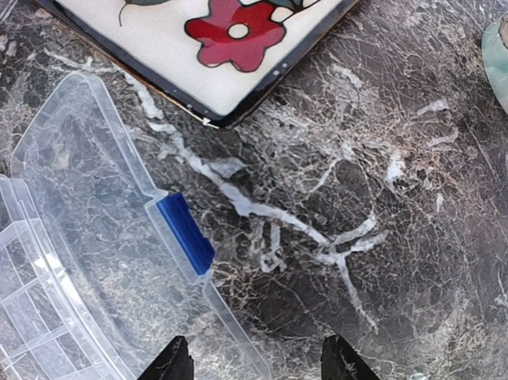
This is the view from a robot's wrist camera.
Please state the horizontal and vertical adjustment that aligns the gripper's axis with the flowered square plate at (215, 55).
Left: 1.6 centimeters and up: 9.5 centimeters.
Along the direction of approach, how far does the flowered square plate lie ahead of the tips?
Approx. 5.1 centimeters.
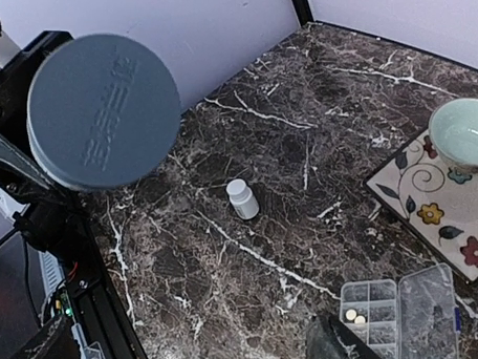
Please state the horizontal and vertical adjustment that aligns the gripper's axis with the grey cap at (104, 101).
Left: 2.8 centimeters and up: 5.4 centimeters.
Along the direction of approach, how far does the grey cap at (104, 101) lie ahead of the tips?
Approx. 4.5 centimeters.
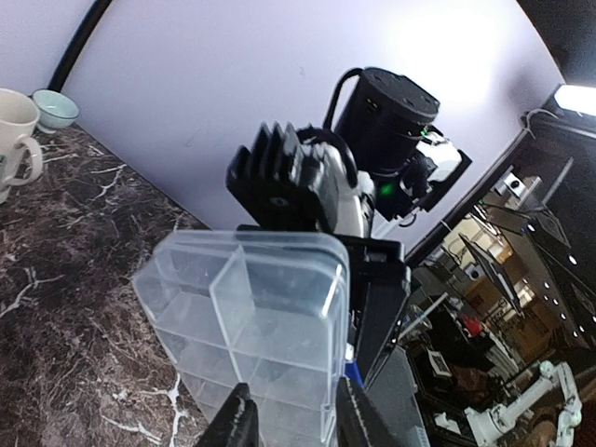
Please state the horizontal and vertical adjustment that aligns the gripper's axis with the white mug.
Left: 31.8 centimeters and up: 8.1 centimeters.
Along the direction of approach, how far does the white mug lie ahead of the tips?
Approx. 22.8 centimeters.
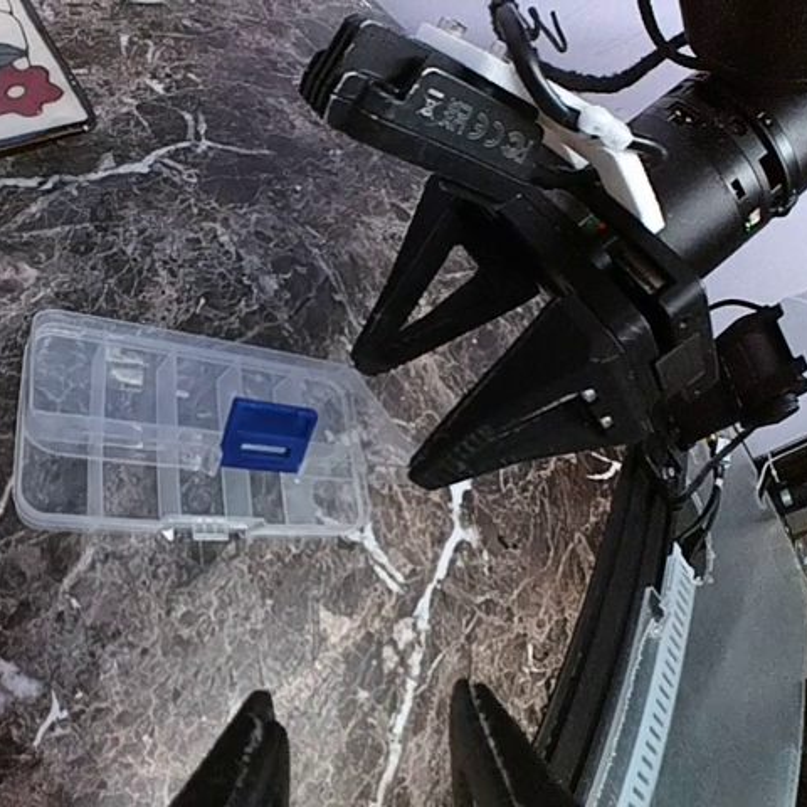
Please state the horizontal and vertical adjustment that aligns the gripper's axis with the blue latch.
Left: 2.7 centimeters and up: 1.7 centimeters.
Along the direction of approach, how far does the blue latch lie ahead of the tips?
Approx. 7.4 centimeters.
